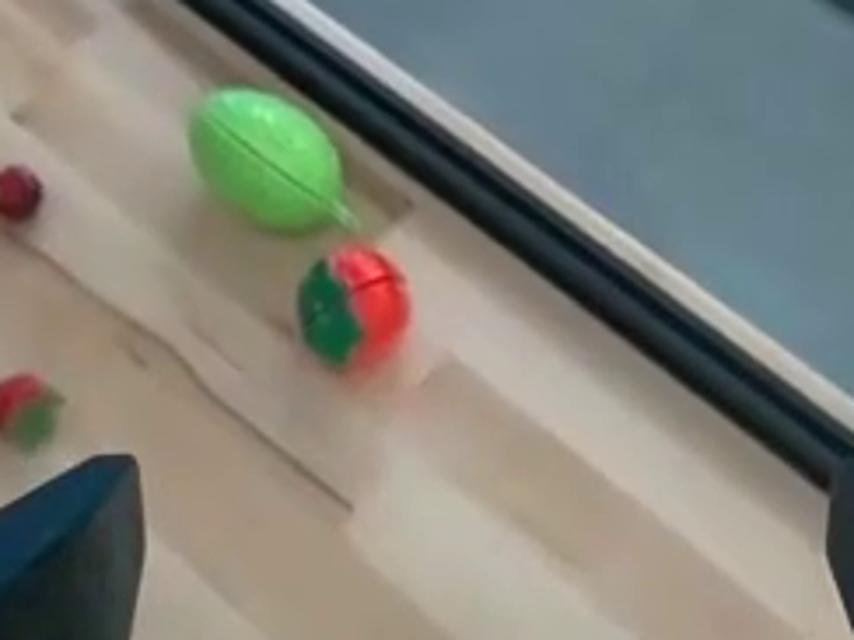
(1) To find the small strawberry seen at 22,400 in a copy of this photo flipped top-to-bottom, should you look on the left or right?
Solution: Left.
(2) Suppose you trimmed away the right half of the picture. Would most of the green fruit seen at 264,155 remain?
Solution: Yes.
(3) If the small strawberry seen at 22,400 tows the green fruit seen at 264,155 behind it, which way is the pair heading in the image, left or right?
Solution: Left.
